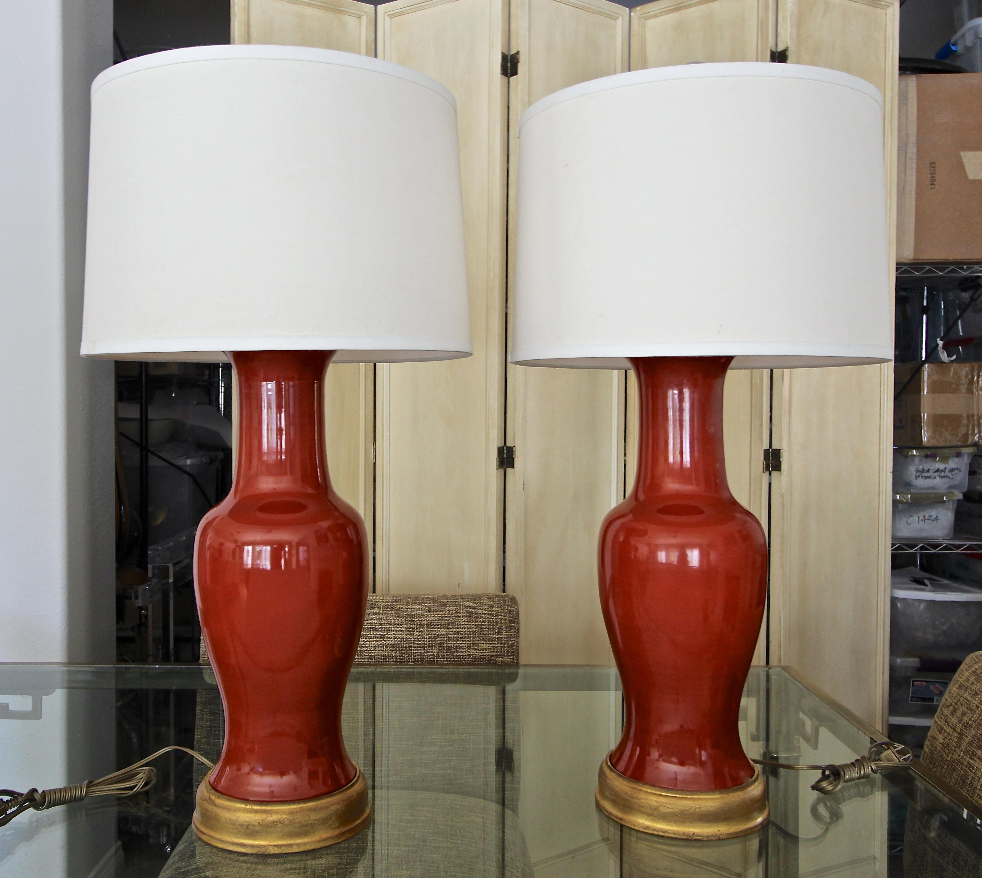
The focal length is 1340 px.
**Question:** how wide the table lamp at (288, 293) is in cm? Round it. Write numbers in words.
**Answer:** Thirty-seven centimetres

**Question:** what is distance of the plastic storage bin at (931, 469) to the camera
(in cm) Round it. Write numbers in words.
**Answer:** Two hundred seventy-nine centimetres

**Question:** Actual length of the table lamp at (288, 293), please. (in cm) Round it. Write numbers in words.
**Answer:** Seventy-eight centimetres

**Question:** What's farther from the viewpoint: the burnt orange baluster vase at (281, 622) or the tan upholstered chair at (437, 629)?
**Answer:** The tan upholstered chair

**Question:** Would the burnt orange baluster vase at (281, 622) make it through a 10 centimetres-wide passage? Write 1 for yes and 0 for no.
**Answer:** 0

